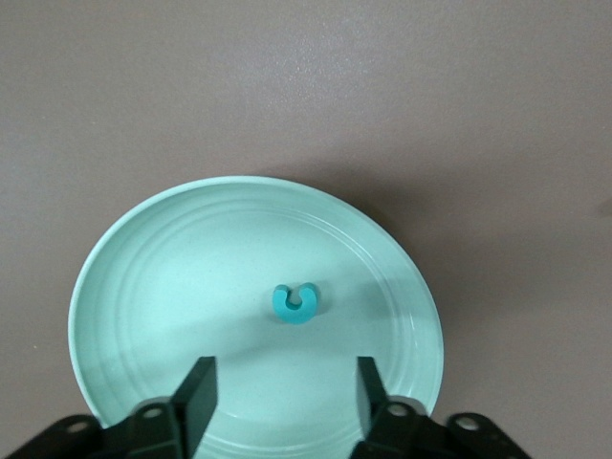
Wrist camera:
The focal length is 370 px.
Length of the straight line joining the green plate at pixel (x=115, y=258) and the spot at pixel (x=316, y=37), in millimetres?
~151 mm.
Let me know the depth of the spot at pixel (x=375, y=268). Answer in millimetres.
~191 mm.
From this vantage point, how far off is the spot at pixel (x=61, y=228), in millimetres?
~208 mm.
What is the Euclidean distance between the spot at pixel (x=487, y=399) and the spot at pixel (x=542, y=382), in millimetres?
~33 mm.
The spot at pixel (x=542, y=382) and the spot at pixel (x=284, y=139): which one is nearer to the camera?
The spot at pixel (x=284, y=139).
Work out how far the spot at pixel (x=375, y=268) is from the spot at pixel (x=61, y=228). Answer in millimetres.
~176 mm.
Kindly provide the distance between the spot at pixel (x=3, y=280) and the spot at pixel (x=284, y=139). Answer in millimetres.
~188 mm.
